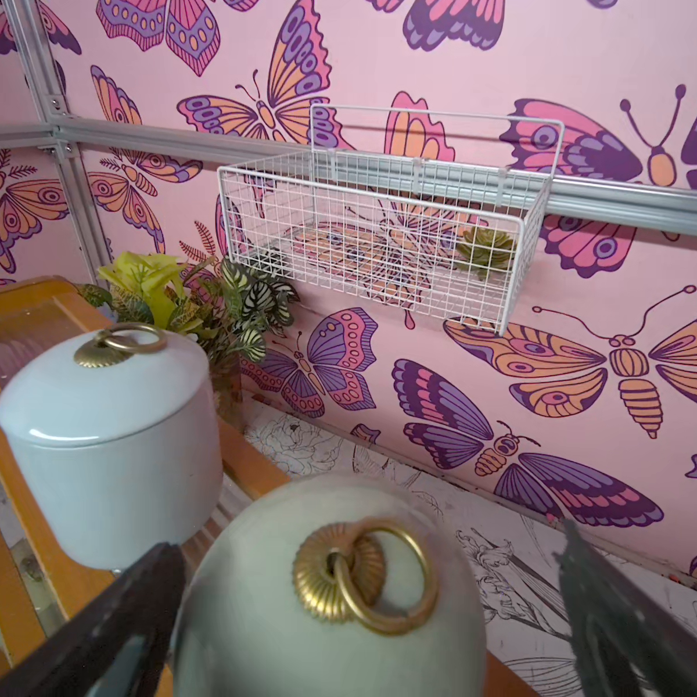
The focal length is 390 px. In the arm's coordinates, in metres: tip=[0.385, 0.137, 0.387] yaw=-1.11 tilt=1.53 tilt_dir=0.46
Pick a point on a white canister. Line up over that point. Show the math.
White canister: pixel (108, 408)
Spot straight below the gripper: (370, 565)
Error right in the picture ≈ -0.096 m
Error up in the picture ≈ 0.056 m
Picture right, in the arm's axes = (cos(yaw), sin(yaw)) = (cos(-1.11), sin(-1.11)) = (0.445, -0.896)
Picture up, in the arm's axes = (-sin(yaw), cos(yaw)) = (0.896, 0.445)
Move = error right * picture right + error up * picture up = -0.096 * (0.445, -0.896) + 0.056 * (0.896, 0.445) = (0.007, 0.111) m
New position = tip + move = (0.385, 0.137) + (0.007, 0.111) = (0.392, 0.248) m
Distance to move = sqrt(0.007^2 + 0.111^2) = 0.111 m
Lined up already (within 0.02 m)? 0.111 >= 0.02, so no
